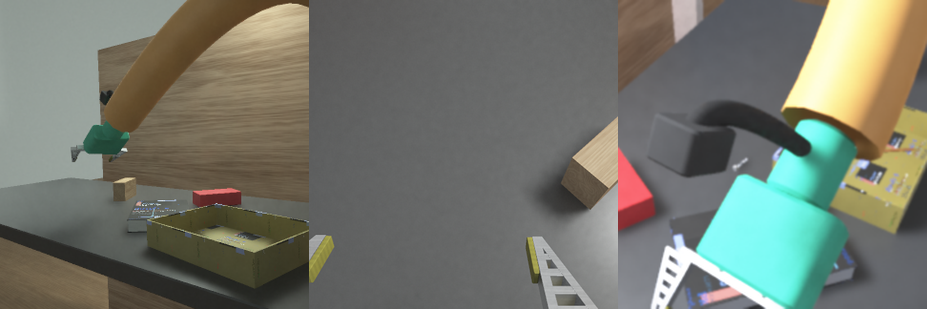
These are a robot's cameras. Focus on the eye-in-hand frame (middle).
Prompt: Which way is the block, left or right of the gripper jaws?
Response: right

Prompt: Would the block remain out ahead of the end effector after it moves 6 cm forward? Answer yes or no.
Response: yes

